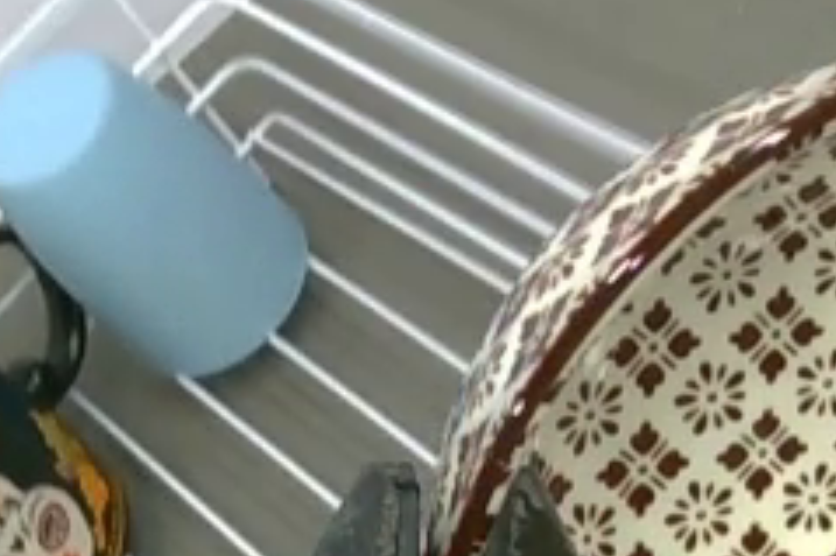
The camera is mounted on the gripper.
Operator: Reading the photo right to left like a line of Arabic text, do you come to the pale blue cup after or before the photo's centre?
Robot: after
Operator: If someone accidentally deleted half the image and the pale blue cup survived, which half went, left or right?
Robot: right
